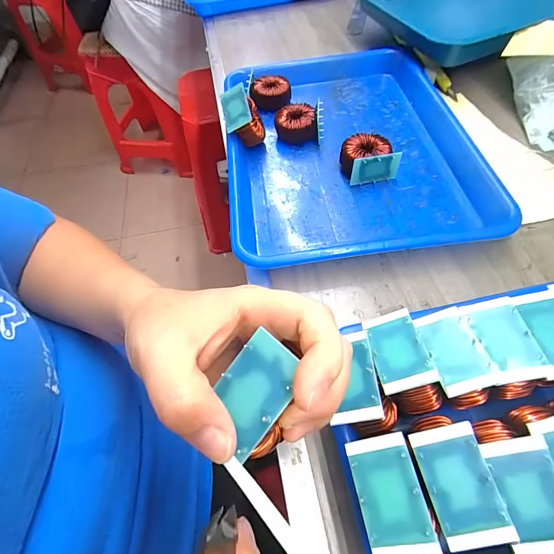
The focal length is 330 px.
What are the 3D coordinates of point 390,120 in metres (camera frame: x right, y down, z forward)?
(0.139, -0.192, 0.401)

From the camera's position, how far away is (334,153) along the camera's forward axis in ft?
1.233

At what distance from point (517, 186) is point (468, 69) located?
6.67 inches

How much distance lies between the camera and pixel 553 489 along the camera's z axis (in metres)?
0.150

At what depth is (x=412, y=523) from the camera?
0.489 feet

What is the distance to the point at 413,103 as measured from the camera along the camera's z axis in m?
0.410

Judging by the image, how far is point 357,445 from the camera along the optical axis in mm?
170

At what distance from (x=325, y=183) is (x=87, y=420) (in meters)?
0.298

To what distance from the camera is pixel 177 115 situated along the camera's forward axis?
1.283 metres

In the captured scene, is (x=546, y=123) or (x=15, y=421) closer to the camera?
(x=15, y=421)

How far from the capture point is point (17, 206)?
0.817ft

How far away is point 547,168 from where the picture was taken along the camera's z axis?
1.131 ft

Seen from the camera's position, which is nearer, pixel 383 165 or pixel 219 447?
pixel 219 447

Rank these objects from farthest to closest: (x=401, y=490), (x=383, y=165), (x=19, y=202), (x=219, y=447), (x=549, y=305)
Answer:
1. (x=383, y=165)
2. (x=19, y=202)
3. (x=549, y=305)
4. (x=401, y=490)
5. (x=219, y=447)

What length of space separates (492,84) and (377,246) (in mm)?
322

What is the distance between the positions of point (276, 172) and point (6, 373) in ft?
0.964

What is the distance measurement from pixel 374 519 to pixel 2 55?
280.4 cm

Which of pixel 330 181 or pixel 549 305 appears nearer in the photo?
pixel 549 305

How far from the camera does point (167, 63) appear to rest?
1.111 metres

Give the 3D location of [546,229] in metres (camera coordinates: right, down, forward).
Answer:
(0.246, -0.043, 0.298)

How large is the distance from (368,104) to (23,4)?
2.059 meters

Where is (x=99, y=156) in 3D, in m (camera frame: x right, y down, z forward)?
(-0.884, -0.599, 1.623)

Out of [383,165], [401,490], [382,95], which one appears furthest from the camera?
[382,95]
